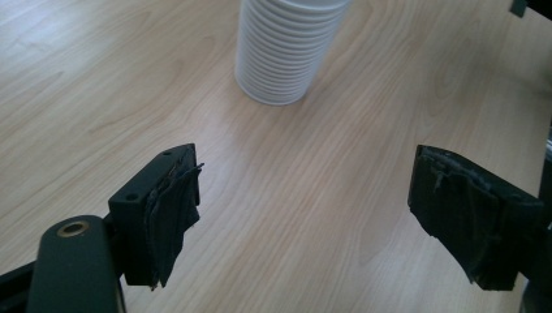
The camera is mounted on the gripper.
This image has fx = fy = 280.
the surface at x=292, y=206 vs the surface at x=448, y=118, which is further away -> The surface at x=448, y=118
The surface at x=283, y=33 — depth (centimeters)? -> 18.5 cm
From this vantage point, how far off is the surface at x=469, y=244 (centimeters)? -> 6.5 cm
Could you estimate how far the surface at x=116, y=138 is from the camera (centimeters)? -> 21.5 cm
Please tell me the depth of the surface at x=348, y=217 as seen from the camera. (in centimeters) -> 22.6 cm
The surface at x=218, y=85 is how far from the camera (centimeters)? -> 25.3 cm
